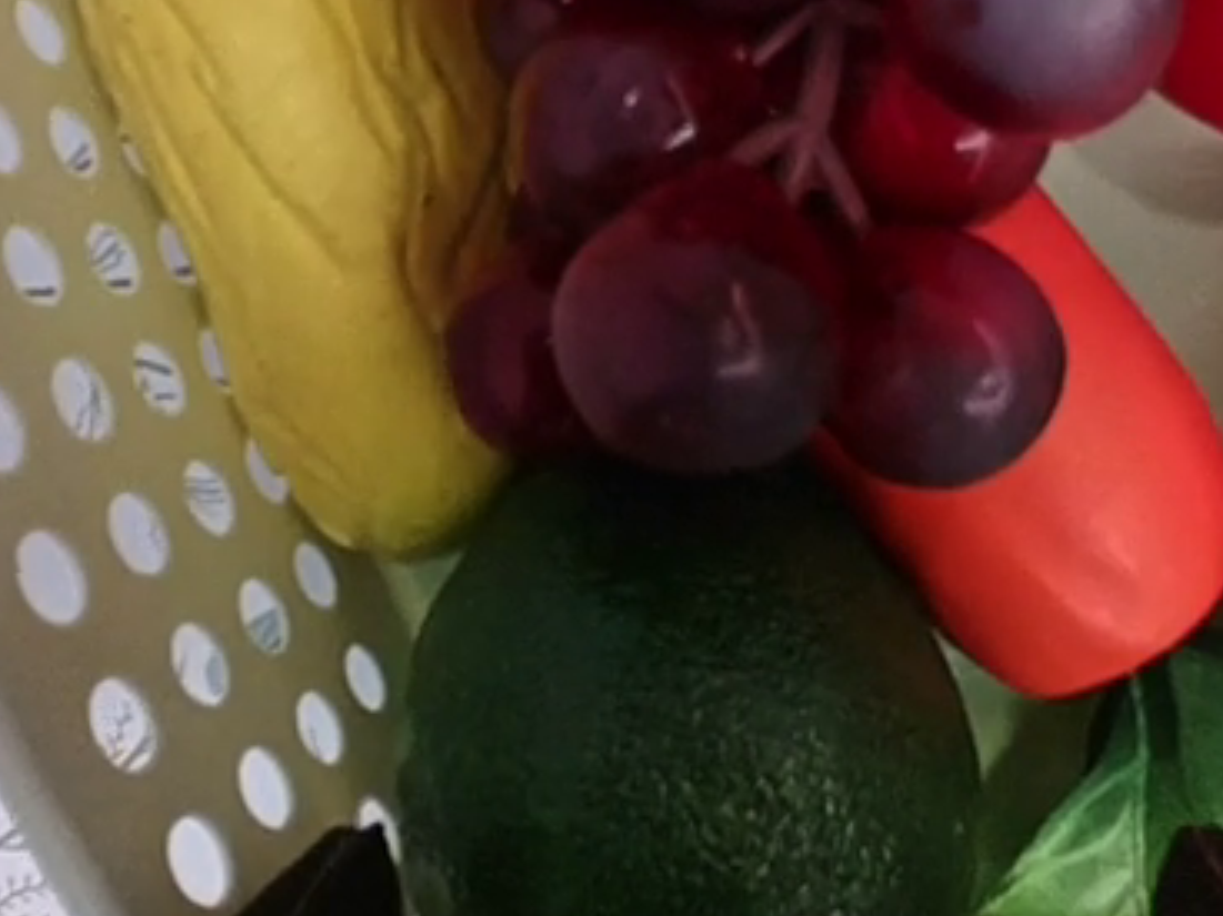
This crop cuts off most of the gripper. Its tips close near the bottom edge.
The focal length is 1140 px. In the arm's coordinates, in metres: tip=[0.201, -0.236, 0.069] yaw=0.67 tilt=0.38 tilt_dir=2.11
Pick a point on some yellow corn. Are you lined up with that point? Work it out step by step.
Yellow corn: at (268, 71)
Spot straight below the gripper: (774, 880)
Offset right in the picture ≈ -0.051 m
Offset up in the picture ≈ 0.076 m
Picture right, in the arm's axes = (cos(yaw), sin(yaw)) = (cos(0.67), sin(0.67)) = (0.784, 0.621)
Picture up, in the arm's axes = (-sin(yaw), cos(yaw)) = (-0.621, 0.784)
Move = offset right × picture right + offset up × picture up = -0.051 × (0.784, 0.621) + 0.076 × (-0.621, 0.784) = (-0.087, 0.028) m
Target = tip + move = (0.201, -0.236) + (-0.087, 0.028) = (0.114, -0.208) m
Distance to move = √((-0.087)² + 0.028²) = 0.091 m
Lined up (within 0.02 m)? 0.091 ≥ 0.02, so no
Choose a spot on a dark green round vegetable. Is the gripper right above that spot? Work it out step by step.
Dark green round vegetable: at (691, 784)
Spot straight below the gripper: (774, 880)
Offset right in the picture ≈ -0.007 m
Offset up in the picture ≈ 0.009 m
Picture right, in the arm's axes = (cos(yaw), sin(yaw)) = (cos(0.67), sin(0.67)) = (0.784, 0.621)
Picture up, in the arm's axes = (-sin(yaw), cos(yaw)) = (-0.621, 0.784)
Move = offset right × picture right + offset up × picture up = -0.007 × (0.784, 0.621) + 0.009 × (-0.621, 0.784) = (-0.011, 0.003) m
Target = tip + move = (0.201, -0.236) + (-0.011, 0.003) = (0.190, -0.233) m
Distance to move = √((-0.011)² + 0.003²) = 0.011 m
Lined up (within 0.02 m)? 0.011 < 0.02, so yes
